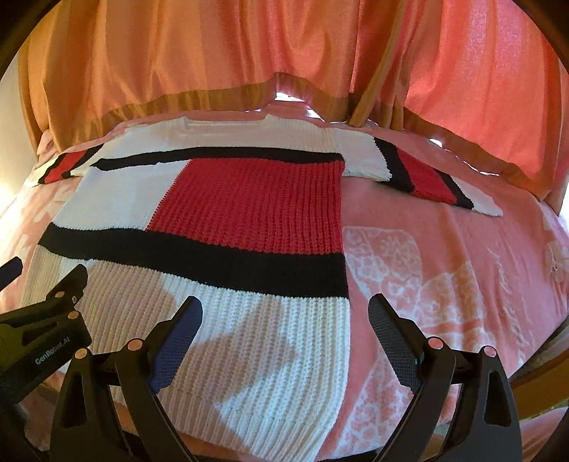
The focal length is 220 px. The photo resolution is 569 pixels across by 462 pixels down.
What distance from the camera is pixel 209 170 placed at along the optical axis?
279mm

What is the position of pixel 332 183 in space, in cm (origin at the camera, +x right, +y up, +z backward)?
(6.3, 7.3, -27.8)

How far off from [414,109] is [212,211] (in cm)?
57.8

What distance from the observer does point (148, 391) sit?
0.045 m

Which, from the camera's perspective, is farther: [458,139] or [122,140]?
[458,139]

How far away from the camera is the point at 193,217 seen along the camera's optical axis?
0.721 ft

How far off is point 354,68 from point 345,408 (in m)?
0.590

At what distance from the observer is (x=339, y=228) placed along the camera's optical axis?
22.9 centimetres

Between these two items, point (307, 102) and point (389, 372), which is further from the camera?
point (307, 102)

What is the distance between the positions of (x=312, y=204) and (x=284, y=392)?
19.5 centimetres

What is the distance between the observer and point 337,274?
0.633 feet

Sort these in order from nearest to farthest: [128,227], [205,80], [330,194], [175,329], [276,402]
[175,329] < [276,402] < [128,227] < [330,194] < [205,80]

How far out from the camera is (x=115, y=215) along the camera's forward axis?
0.202m

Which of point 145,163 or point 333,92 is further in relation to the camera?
point 333,92

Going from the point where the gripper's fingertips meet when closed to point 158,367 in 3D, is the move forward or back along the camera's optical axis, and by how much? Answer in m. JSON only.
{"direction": "back", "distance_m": 0.070}

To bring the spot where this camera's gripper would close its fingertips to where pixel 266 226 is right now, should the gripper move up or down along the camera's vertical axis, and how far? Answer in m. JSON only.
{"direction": "up", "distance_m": 0.049}

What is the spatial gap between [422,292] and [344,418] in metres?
0.154

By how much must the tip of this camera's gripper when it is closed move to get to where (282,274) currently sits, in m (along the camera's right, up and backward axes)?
(-0.003, 0.006, -0.060)

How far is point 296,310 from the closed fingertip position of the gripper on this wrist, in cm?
4.3

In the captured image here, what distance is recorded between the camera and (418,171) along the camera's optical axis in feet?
1.132

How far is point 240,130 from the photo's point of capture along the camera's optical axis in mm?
378

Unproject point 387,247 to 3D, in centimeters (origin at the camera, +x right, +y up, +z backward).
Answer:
(12.0, -0.9, -23.8)

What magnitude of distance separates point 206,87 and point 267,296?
518 mm

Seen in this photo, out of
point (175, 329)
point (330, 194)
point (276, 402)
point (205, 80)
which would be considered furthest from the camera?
point (205, 80)

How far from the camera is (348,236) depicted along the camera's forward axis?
0.245 metres

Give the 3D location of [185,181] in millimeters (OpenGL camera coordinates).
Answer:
(-129, 74, -257)

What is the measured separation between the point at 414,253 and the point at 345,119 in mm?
390
